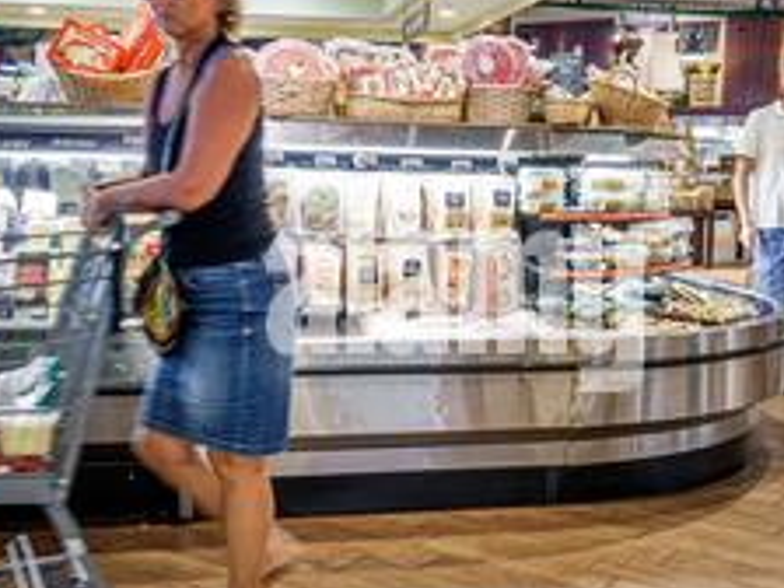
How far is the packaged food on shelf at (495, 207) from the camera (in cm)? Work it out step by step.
Edge pixels: (492, 174), (492, 232)
Actual size ≈ 22.3 cm
Size in the image = 232 − 174 = 58 px
Focal length ≈ 1140 px
Depth = focal length × actual size / size in the image = 1140 × 22.3 / 58 = 438.3 cm
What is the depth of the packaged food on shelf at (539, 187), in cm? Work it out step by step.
Edge pixels: (517, 189), (567, 189)
Actual size ≈ 19.9 cm
Size in the image = 567 − 517 = 50 px
Depth = focal length × actual size / size in the image = 1140 × 19.9 / 50 = 453.7 cm
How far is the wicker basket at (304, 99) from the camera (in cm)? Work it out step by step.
Edge pixels: (263, 99), (337, 99)
Actual size ≈ 25.5 cm
Size in the image = 337 − 263 = 74 px
Depth = focal length × actual size / size in the image = 1140 × 25.5 / 74 = 392.8 cm
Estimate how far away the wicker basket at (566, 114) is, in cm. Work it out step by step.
Edge pixels: (543, 110), (594, 114)
Actual size ≈ 19.3 cm
Size in the image = √((594 − 543)² + (114 − 110)²) = 51 px
Depth = focal length × actual size / size in the image = 1140 × 19.3 / 51 = 431.4 cm
